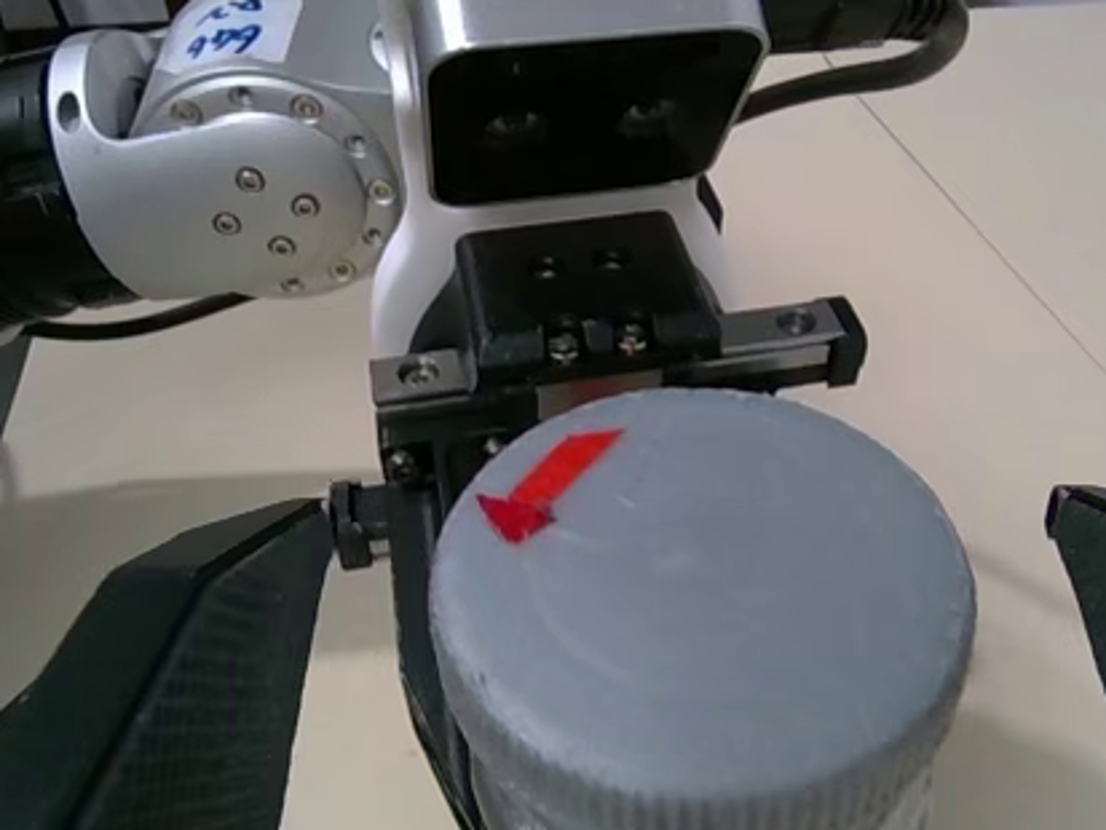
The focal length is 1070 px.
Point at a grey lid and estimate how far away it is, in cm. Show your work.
Pixel: (700, 595)
Edge pixels: (432, 623), (973, 623)
Size in pixels = 973 - 432 = 541 px
True size: about 4.6 cm
Depth = focal length * true size / size in pixels = 1070 * 4.6 / 541 = 9.1 cm
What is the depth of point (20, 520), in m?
0.356
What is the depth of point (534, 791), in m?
0.081
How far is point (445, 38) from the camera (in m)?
0.117
